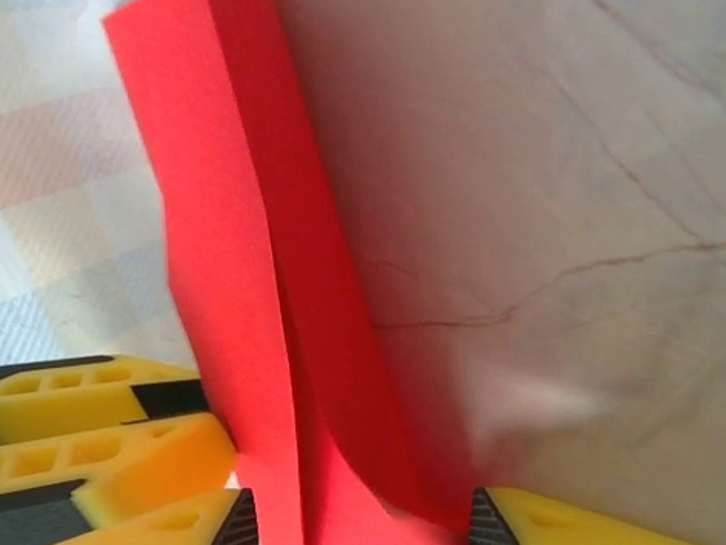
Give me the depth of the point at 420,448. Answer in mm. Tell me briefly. 109 millimetres from the camera.
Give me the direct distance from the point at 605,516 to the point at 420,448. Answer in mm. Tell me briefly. Just about 35 millimetres.
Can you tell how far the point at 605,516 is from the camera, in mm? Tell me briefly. Depth: 82 millimetres.
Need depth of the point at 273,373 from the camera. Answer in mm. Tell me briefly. Maybe 117 millimetres.
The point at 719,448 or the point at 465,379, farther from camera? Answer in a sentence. The point at 465,379 is further away.
